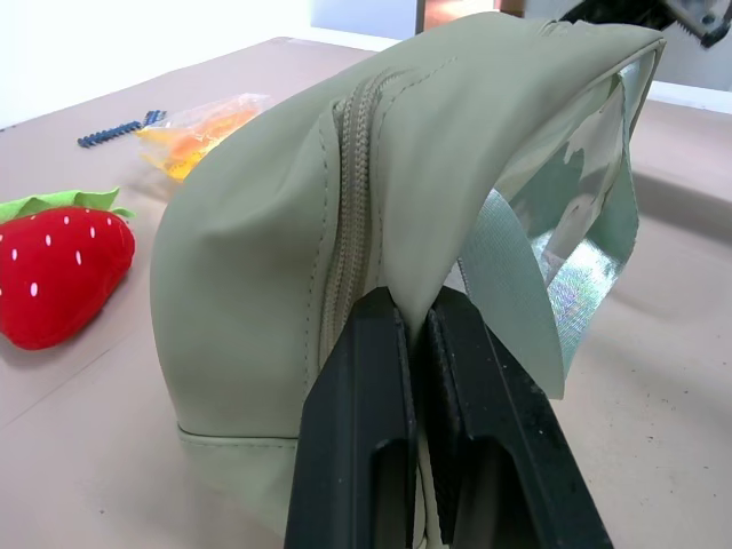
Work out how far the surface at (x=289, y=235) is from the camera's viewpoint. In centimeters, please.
Approx. 9.8cm
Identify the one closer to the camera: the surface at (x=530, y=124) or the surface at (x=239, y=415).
The surface at (x=530, y=124)
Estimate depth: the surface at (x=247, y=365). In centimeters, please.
Approx. 11.0cm
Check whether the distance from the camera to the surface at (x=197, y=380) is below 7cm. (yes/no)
No
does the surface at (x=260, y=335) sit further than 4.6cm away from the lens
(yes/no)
Yes
